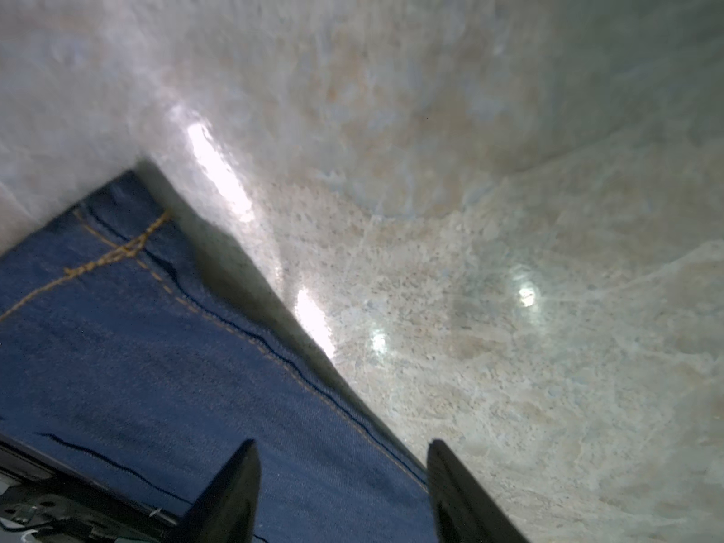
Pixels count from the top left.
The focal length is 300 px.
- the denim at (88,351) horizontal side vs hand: left
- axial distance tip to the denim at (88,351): 3 centimetres
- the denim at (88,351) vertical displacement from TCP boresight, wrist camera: up by 1 centimetre
